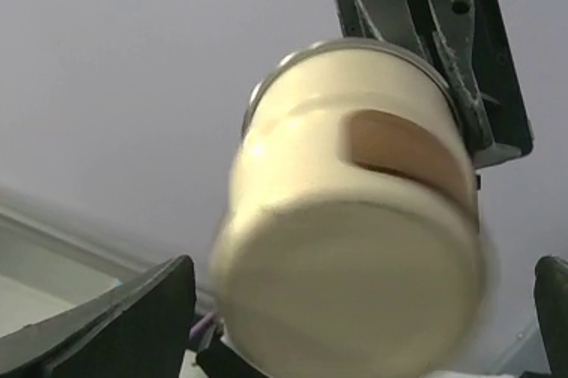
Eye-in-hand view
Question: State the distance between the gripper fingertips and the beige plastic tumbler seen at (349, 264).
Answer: Approximately 3.1 cm

